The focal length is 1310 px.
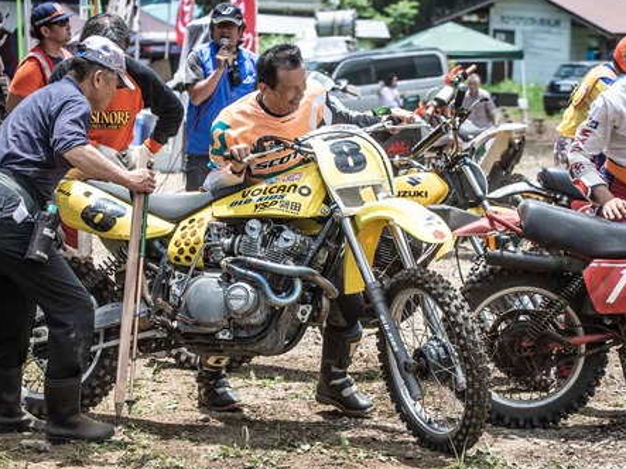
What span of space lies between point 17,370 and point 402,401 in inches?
69.9

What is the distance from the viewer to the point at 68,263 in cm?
638

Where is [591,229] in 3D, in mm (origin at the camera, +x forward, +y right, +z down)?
(6117, 1284, -23)

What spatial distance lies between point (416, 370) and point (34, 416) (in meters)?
1.94

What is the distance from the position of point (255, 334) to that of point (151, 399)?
1.03 m

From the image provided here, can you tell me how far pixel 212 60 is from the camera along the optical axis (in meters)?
8.69

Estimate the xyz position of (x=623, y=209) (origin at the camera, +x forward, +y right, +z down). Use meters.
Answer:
(6.22, 1.46, -0.12)

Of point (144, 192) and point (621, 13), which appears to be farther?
point (621, 13)

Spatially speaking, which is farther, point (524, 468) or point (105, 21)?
point (105, 21)

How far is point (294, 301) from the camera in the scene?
236 inches

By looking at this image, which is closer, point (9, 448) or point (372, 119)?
point (9, 448)

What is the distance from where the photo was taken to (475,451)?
5703 mm

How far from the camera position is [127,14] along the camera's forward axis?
1782 centimetres

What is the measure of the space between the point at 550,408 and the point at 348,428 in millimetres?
954

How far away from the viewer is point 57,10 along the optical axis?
7.98 m

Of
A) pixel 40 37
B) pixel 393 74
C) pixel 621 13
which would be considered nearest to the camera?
pixel 40 37

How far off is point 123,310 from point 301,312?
32.4 inches

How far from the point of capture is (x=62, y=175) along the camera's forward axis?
19.5 ft

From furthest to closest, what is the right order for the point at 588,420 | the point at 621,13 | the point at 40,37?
the point at 621,13, the point at 40,37, the point at 588,420

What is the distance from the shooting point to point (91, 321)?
19.0ft

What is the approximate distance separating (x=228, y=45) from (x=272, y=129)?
2.16 meters

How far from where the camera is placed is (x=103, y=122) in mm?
7330

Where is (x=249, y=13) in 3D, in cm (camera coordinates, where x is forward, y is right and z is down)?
(1412, -68, -238)
